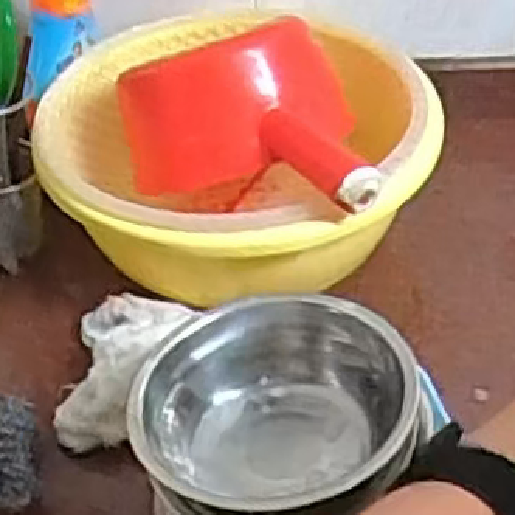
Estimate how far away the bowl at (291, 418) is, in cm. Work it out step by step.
Opposite edges: (127, 399), (421, 399)
Physical size ≈ 16.3 cm
Size in pixels = 421 − 127 = 294 px
Focal length ≈ 990 px
Distance = focal length × physical size / size in pixels = 990 × 16.3 / 294 = 54.9 cm
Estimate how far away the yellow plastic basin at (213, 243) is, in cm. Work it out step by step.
Opposite edges: (31, 158), (439, 158)
Physical size ≈ 33.8 cm
Size in pixels = 439 − 31 = 408 px
Distance = focal length × physical size / size in pixels = 990 × 33.8 / 408 = 82.0 cm
